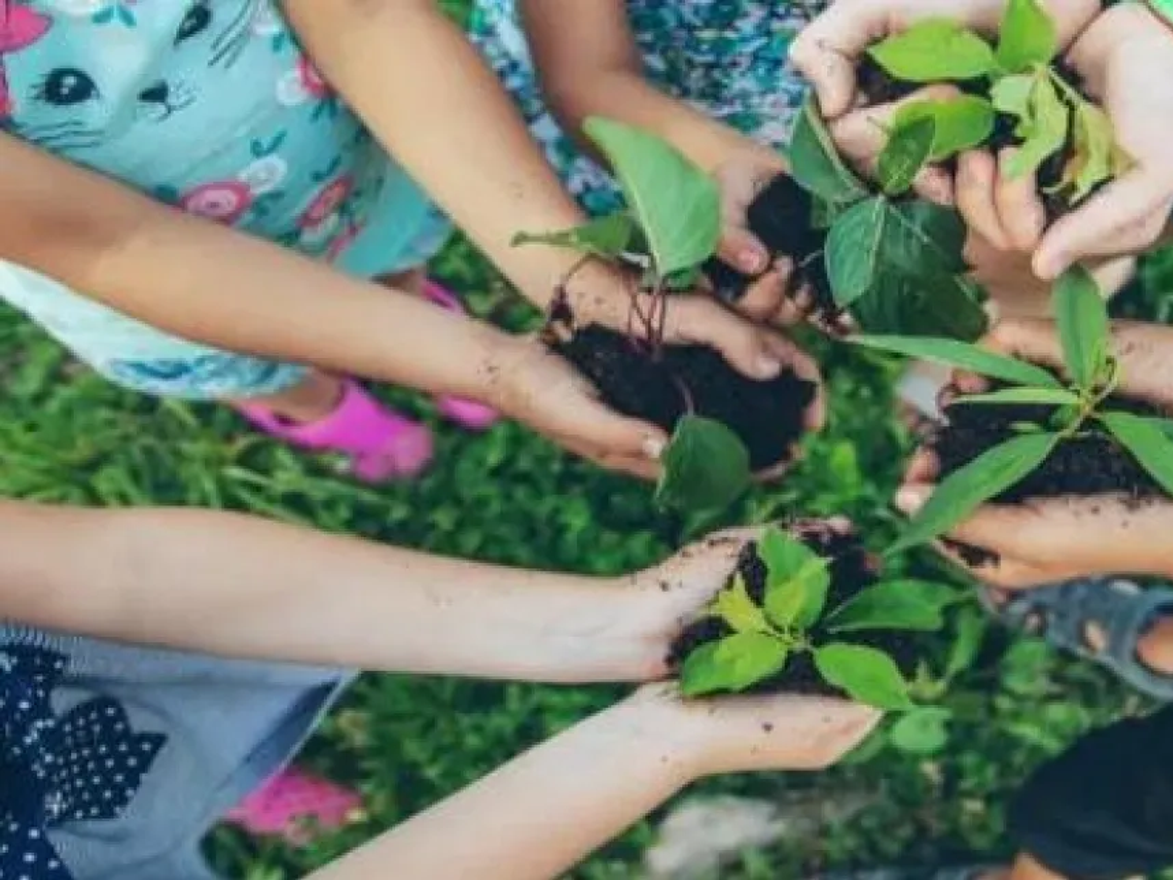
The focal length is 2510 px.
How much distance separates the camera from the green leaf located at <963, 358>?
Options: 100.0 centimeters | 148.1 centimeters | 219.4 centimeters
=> 100.0 centimeters
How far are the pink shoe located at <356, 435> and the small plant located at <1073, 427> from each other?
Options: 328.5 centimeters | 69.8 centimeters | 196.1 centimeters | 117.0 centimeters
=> 69.8 centimeters
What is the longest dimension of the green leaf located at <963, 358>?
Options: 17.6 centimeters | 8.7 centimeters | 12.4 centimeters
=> 8.7 centimeters
